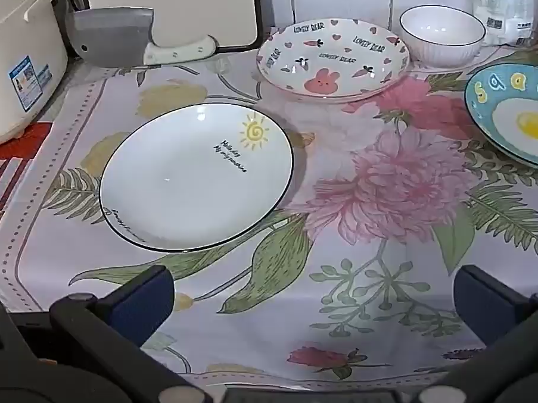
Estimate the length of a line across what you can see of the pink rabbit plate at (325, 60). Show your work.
Real size ≈ 19.9 cm
Edge pixels: (257, 60), (409, 60)
Size in pixels = 409 − 257 = 152 px
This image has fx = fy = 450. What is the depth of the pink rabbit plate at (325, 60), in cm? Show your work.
Depth = focal length × real size ÷ size in pixels = 450 × 19.9 ÷ 152 = 58.9 cm
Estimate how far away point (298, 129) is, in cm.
51.8
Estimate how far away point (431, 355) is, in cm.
40.4
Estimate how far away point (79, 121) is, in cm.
55.3
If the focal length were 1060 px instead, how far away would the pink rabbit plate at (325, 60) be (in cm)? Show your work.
Depth = focal length × real size ÷ size in pixels = 1060 × 19.9 ÷ 152 = 138.8 cm
